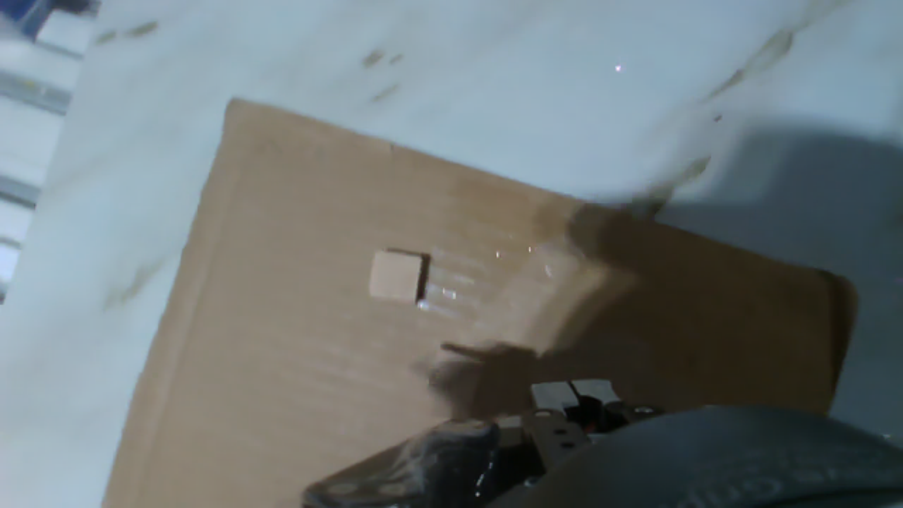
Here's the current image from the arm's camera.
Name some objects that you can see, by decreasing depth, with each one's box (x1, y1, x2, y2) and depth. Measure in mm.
- brown cardboard sheet: [104, 102, 848, 508], 285 mm
- small wooden cube: [370, 251, 425, 303], 264 mm

